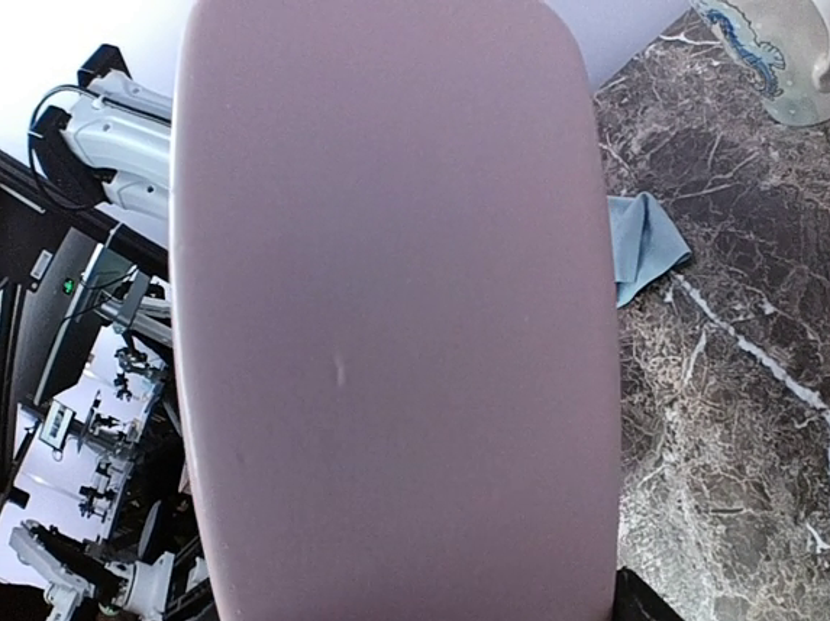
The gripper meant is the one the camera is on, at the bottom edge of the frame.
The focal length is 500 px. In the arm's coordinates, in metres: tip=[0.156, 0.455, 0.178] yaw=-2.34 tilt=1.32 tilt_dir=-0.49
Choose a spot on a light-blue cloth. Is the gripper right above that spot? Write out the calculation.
Light-blue cloth: at (649, 246)
Where the gripper would land: (437, 600)
Gap right in the picture: about 0.042 m
Gap up in the picture: about 0.244 m
Picture right, in the arm's axes = (cos(yaw), sin(yaw)) = (cos(-2.34), sin(-2.34)) = (-0.696, -0.718)
Picture up, in the arm's axes = (-sin(yaw), cos(yaw)) = (0.718, -0.696)
Move = gap right * picture right + gap up * picture up = 0.042 * (-0.696, -0.718) + 0.244 * (0.718, -0.696) = (0.146, -0.200) m
Target = tip + move = (0.156, 0.455) + (0.146, -0.200) = (0.302, 0.255) m
Length of the move = sqrt(0.146^2 + (-0.200)^2) = 0.248 m
Lined up (within 0.02 m)? 0.248 >= 0.02, so no
